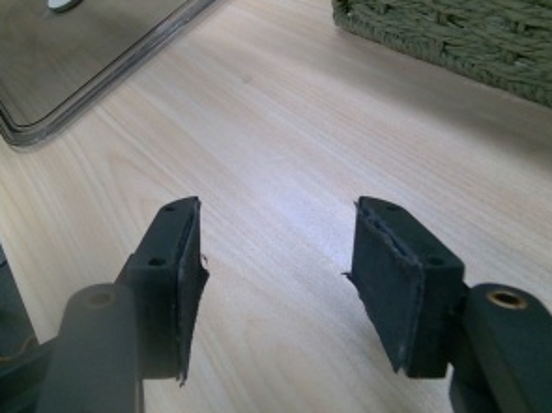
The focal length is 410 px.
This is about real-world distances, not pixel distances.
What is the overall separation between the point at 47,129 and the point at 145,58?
7.4 cm

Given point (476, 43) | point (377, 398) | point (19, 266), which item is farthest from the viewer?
point (19, 266)

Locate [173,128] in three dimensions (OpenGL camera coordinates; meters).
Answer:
(-0.054, 0.041, -0.207)

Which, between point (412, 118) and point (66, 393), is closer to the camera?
point (66, 393)

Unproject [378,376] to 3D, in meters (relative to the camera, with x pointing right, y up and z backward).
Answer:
(0.030, -0.051, -0.124)

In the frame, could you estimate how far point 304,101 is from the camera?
19.0cm

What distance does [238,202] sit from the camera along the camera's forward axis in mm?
170

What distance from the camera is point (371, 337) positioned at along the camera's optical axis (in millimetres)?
130

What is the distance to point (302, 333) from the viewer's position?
13.6cm

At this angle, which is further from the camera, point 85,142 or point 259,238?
point 85,142

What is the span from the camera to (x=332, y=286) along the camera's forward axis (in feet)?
0.464

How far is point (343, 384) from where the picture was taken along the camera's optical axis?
0.125 metres

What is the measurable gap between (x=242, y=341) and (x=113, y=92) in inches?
6.91

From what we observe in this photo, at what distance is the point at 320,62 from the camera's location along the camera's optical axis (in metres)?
0.200

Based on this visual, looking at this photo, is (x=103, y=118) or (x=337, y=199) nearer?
(x=337, y=199)

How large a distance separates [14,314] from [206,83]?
0.664 ft

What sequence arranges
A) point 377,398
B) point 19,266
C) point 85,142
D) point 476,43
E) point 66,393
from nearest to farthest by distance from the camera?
1. point 66,393
2. point 377,398
3. point 476,43
4. point 19,266
5. point 85,142

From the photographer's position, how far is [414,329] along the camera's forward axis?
7.1cm

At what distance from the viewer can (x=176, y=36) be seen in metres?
0.251

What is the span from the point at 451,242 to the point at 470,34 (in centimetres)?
7.9

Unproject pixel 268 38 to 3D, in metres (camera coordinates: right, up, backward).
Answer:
(-0.004, 0.092, -0.222)

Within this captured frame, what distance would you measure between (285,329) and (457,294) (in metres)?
0.080

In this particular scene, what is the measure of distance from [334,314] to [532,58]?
4.34 inches
